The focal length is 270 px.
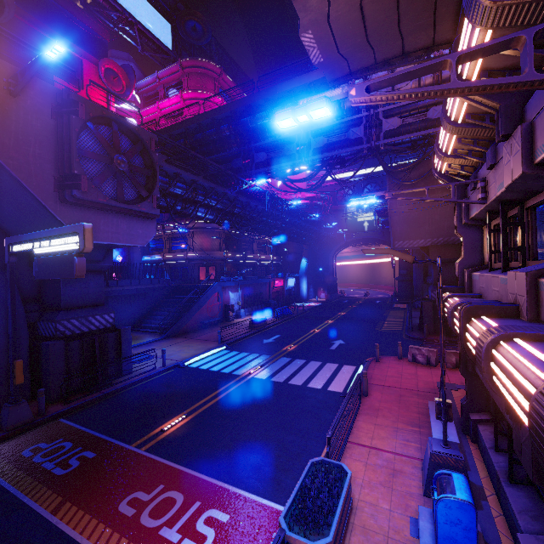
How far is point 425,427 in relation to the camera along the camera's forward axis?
31.2 ft

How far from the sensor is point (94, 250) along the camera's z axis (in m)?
14.2

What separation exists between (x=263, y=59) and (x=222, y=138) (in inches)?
2207

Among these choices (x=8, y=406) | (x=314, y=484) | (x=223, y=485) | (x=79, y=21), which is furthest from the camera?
(x=79, y=21)

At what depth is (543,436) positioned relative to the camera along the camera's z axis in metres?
1.77

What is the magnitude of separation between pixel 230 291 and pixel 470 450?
1095 inches

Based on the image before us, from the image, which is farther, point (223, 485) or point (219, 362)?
point (219, 362)

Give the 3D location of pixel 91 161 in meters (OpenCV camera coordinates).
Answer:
(-7.66, -4.67, 11.53)

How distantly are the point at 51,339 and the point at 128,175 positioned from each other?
8672mm

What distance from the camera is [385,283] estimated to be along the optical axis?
7262 centimetres

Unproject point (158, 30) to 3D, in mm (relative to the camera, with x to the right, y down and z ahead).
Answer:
(-16375, -34896, 39250)

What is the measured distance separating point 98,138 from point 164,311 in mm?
21027

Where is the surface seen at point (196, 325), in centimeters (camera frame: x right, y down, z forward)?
(-767, 551, 2775)

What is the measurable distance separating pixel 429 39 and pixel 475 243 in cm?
650

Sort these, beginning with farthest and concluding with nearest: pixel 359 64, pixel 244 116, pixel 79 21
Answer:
pixel 79 21 > pixel 244 116 > pixel 359 64

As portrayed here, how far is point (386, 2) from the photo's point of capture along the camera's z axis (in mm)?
7230

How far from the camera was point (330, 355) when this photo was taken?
1845 cm

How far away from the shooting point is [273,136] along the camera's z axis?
889 inches

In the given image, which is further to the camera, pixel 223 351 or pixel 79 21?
pixel 79 21

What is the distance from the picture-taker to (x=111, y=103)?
3406 cm

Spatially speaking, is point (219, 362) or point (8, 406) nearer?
point (8, 406)

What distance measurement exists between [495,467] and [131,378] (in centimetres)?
1556

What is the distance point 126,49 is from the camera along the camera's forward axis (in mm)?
74438
